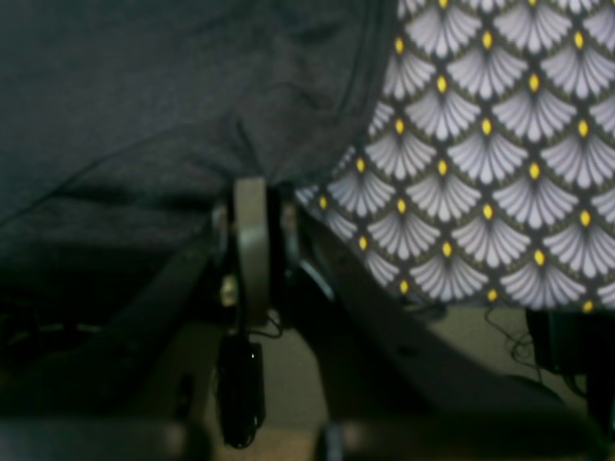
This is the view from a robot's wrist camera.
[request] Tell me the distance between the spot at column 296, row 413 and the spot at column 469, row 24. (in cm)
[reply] Roughly 94.2 centimeters.
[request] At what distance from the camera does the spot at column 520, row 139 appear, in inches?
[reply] Roughly 7.0 inches.
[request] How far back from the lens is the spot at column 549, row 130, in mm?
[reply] Roughly 176 millimeters.
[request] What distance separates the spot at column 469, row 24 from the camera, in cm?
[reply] Roughly 17.9 centimeters.
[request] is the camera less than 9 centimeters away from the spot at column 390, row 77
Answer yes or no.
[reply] No.
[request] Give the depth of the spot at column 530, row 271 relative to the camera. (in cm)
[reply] Roughly 17.7 centimeters.
